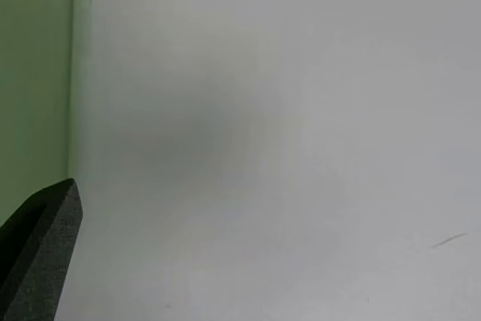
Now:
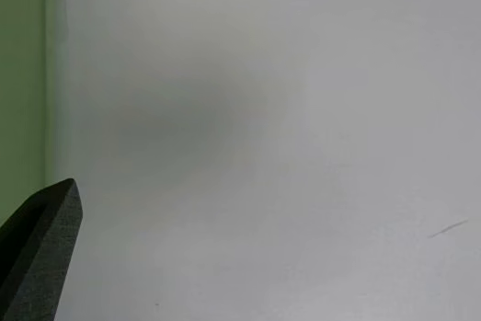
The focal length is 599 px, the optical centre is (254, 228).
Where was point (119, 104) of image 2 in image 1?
[133, 116]
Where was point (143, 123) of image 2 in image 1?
[157, 134]
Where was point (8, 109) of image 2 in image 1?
[29, 119]
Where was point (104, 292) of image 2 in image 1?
[115, 294]
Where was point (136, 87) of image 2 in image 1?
[150, 100]
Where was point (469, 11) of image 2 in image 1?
[466, 34]
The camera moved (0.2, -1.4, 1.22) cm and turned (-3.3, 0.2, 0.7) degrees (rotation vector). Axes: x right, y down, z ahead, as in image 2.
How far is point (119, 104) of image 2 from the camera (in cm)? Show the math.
In image 1: (133, 116)
Lens distortion: small
Without the rotation = (133, 116) rotated by (3.3, -0.2, -0.7) degrees = (128, 81)
Parallax in y = 81 - 104 = -23 px
Pixels from centre = 81 - 228 = -147 px
Depth = (focal length · move down - pixels from centre · move ahead) / parallax = (599 · (-1.4) - (-147) · 1.22) / (-23) = (-838.6 - (-179.34)) / (-23) = -659.26 / (-23) = 28.7 cm
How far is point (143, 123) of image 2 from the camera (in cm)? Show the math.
In image 1: (157, 134)
Lens distortion: small
Without the rotation = (157, 134) rotated by (3.3, -0.2, -0.7) degrees = (152, 99)
Parallax in y = 99 - 123 = -24 px
Pixels from centre = 99 - 228 = -129 px
Depth = (focal length · move down - pixels from centre · move ahead) / parallax = (599 · (-1.4) - (-129) · 1.22) / (-24) = (-838.6 - (-157.38)) / (-24) = -681.22 / (-24) = 28.4 cm
